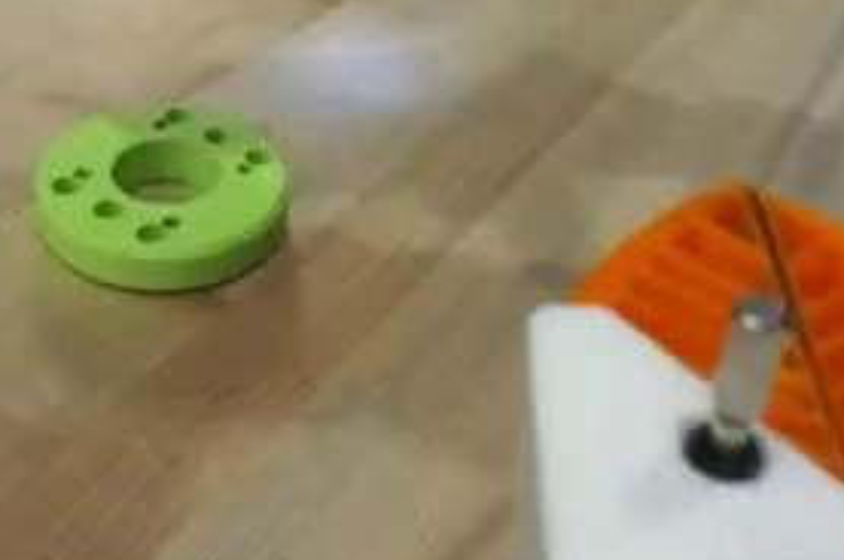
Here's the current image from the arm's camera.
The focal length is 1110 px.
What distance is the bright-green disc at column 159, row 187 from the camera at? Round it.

0.42 m or so.

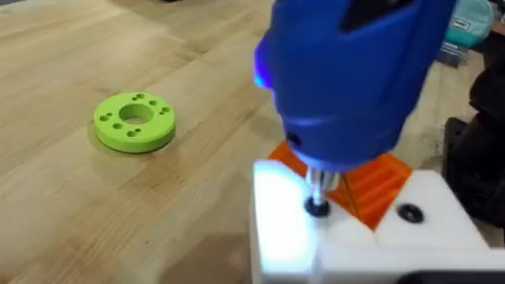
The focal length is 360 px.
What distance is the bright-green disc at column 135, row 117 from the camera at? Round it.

0.42 m or so.

